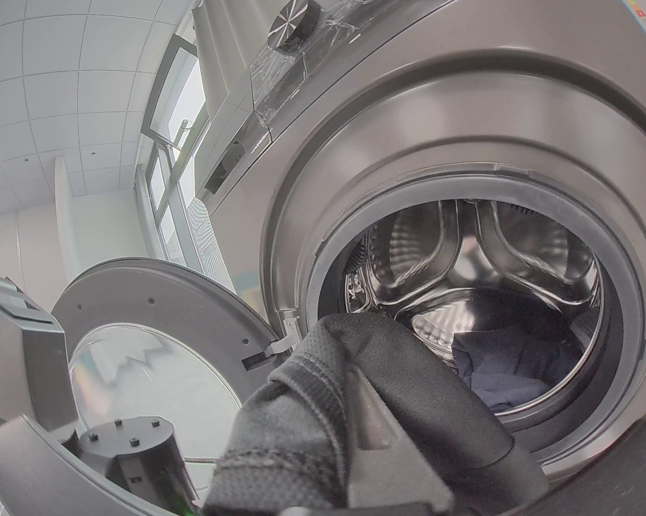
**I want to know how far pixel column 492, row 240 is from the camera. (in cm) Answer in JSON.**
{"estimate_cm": 33.2}

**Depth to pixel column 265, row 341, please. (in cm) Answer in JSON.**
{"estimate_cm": 26.9}

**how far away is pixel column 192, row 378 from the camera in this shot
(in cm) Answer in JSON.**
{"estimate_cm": 22.8}

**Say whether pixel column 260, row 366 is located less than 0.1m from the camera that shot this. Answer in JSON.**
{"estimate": false}

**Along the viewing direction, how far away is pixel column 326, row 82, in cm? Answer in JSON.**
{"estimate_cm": 14.7}

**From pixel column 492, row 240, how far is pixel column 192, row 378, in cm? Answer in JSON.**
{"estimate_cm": 49.3}

